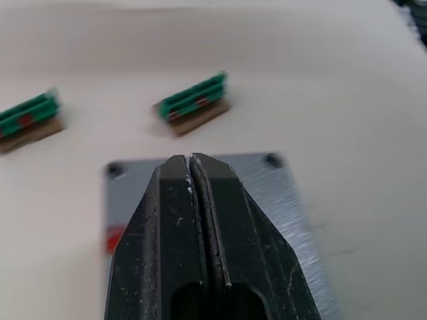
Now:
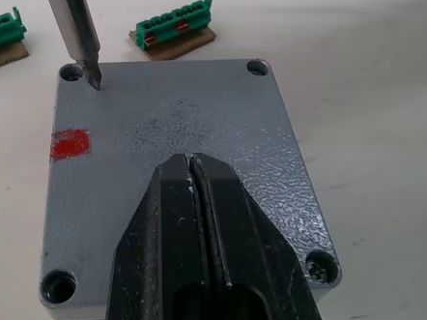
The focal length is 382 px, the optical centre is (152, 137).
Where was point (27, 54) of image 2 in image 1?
[62, 128]
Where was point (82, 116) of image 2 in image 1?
[125, 208]
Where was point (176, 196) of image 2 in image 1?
on the gripper
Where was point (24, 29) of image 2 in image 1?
[60, 105]
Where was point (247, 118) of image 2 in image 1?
[264, 206]
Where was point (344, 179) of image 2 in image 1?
[351, 245]
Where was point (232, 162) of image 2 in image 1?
hidden
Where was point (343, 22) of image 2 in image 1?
[346, 88]
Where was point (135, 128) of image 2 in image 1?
hidden
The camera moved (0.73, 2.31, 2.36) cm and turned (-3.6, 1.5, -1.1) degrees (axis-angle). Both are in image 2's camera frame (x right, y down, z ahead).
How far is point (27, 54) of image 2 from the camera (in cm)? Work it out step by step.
In image 1: (62, 128)
Lens distortion: small
Corrected for the turn = (62, 128) rotated by (3.6, -1.5, 1.1) degrees = (51, 102)
Parallax in y = 102 - 54 = 48 px
Pixels from centre = 102 - 137 = -35 px
Depth = (focal length * move down - pixels from centre * move ahead) / parallax = (382 * 2.31 - (-35) * 2.36) / 48 = (882.42 - (-82.6)) / 48 = 965.02 / 48 = 20.1 cm
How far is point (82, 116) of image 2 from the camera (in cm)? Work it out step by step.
In image 1: (125, 208)
Lens distortion: small
Corrected for the turn = (125, 208) rotated by (3.6, -1.5, 1.1) degrees = (114, 183)
Parallax in y = 183 - 116 = 67 px
Pixels from centre = 183 - 137 = 46 px
Depth = (focal length * move down - pixels from centre * move ahead) / parallax = (382 * 2.31 - 46 * 2.36) / 67 = (882.42 - 108.56) / 67 = 773.86 / 67 = 11.6 cm
